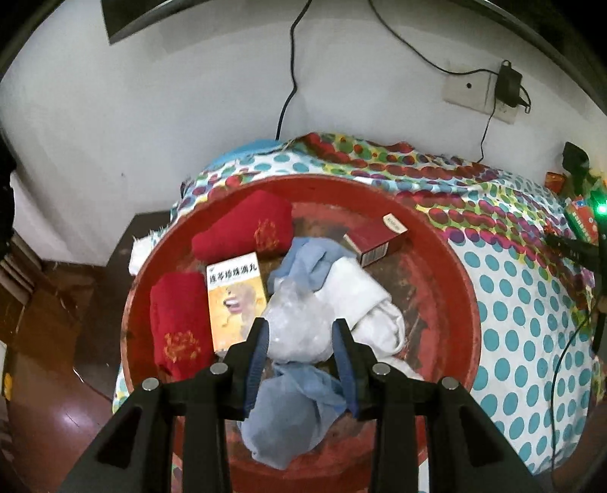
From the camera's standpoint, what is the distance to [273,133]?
37.5 centimetres

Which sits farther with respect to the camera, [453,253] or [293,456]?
[453,253]

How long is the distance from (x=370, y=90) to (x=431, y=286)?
312mm

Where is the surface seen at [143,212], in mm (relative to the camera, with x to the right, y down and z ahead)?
(-470, -149, 576)

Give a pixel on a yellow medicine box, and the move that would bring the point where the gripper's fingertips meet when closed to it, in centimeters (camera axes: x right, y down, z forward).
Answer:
(235, 296), offset (-5.3, -0.6, 5.9)

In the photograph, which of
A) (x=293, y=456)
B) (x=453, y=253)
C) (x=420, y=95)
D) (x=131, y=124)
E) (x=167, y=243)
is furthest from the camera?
(x=131, y=124)

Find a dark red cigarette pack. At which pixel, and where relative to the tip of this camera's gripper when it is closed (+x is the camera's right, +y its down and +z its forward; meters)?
[379, 238], offset (0.077, -0.057, 0.083)

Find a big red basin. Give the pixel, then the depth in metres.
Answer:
[448, 265], 0.189 metres

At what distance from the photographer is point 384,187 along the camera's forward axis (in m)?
0.278

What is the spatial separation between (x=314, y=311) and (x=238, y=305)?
0.068 meters

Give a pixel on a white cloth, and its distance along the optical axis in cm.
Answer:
(364, 303), 15.4 cm

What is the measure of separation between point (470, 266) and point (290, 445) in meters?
0.256

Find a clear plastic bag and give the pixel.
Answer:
[299,325]

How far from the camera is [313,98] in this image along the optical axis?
1.033 ft

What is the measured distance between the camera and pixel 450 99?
259mm

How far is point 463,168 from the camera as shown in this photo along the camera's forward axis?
0.325 metres

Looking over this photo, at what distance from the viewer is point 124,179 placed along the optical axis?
0.477 metres

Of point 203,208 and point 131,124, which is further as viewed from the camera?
point 131,124

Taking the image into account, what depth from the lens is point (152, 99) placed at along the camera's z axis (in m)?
0.306

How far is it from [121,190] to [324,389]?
0.711 m

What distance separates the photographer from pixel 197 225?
10.04 inches

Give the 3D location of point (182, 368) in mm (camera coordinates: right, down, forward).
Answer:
(-88, 81, 146)

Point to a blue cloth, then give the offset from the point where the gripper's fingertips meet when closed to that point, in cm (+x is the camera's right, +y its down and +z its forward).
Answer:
[311, 261], offset (1.0, -3.5, 4.9)
